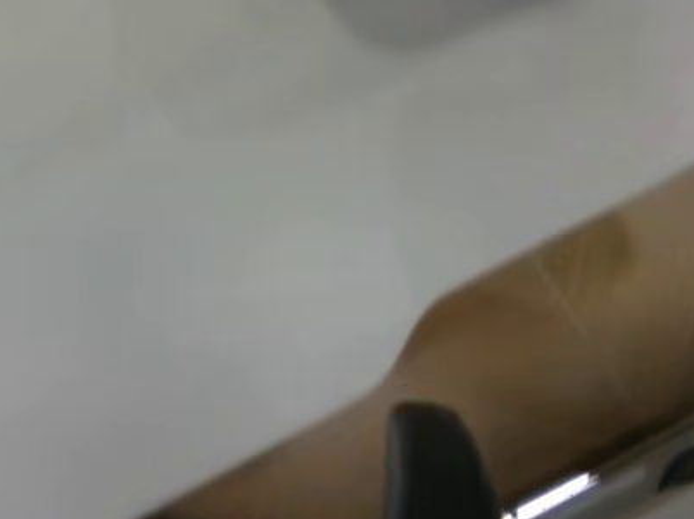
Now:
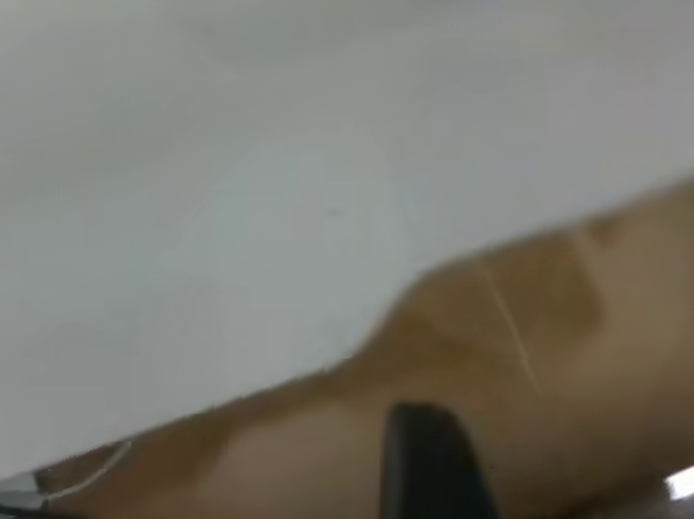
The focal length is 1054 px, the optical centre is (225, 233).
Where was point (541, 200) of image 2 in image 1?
[538, 208]
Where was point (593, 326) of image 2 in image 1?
[625, 260]
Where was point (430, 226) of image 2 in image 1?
[440, 249]
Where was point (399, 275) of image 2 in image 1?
[418, 298]
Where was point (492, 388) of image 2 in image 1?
[537, 335]
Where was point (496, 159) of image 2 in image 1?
[491, 176]
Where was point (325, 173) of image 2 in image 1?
[336, 215]
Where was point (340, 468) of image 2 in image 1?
hidden
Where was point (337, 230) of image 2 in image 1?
[355, 266]
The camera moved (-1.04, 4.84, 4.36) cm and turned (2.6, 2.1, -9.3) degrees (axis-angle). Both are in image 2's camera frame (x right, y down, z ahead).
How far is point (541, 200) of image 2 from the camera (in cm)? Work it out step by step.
Same point in image 1: (538, 208)
Lens distortion: small
Corrected for the turn = (538, 208) rotated by (-2.6, -2.1, 9.3) degrees = (493, 303)
Disparity in y = 303 - 200 = 103 px
Pixels from centre = 303 - 233 = 70 px
Depth = (focal length * move down - pixels from centre * move ahead) / disparity = (1054 * 4.84 - 70 * 4.36) / 103 = (5101.36 - 305.2) / 103 = 4796.16 / 103 = 46.6 cm
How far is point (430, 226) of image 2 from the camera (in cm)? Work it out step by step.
Same point in image 1: (440, 249)
Lens distortion: small
Corrected for the turn = (440, 249) rotated by (-2.6, -2.1, 9.3) degrees = (391, 328)
Disparity in y = 328 - 226 = 102 px
Pixels from centre = 328 - 233 = 95 px
Depth = (focal length * move down - pixels from centre * move ahead) / disparity = (1054 * 4.84 - 95 * 4.36) / 102 = (5101.36 - 414.2) / 102 = 4687.16 / 102 = 46.0 cm
